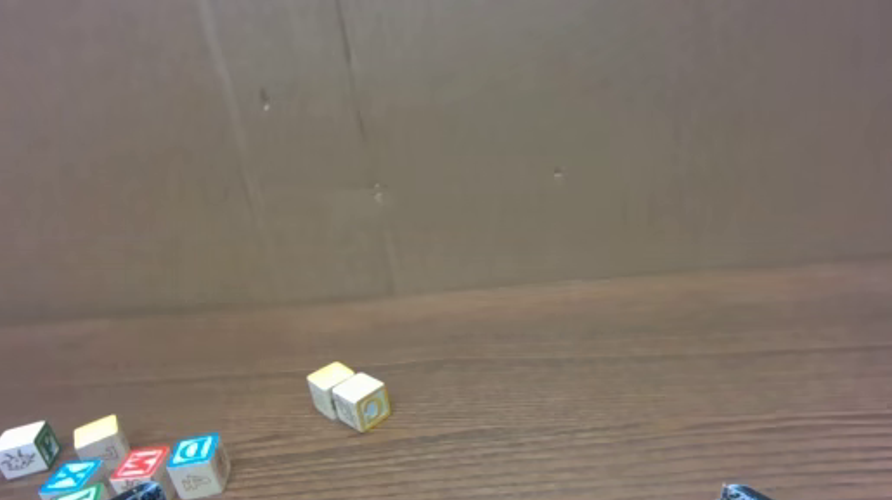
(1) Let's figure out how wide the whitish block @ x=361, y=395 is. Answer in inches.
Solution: Around 1.7 inches, I'd say.
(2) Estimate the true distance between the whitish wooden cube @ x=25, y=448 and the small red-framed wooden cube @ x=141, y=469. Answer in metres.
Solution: About 0.130 metres.
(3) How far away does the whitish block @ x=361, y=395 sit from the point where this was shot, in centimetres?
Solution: That's 42.5 centimetres.
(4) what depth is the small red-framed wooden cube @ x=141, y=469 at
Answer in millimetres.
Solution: The depth is 382 millimetres.
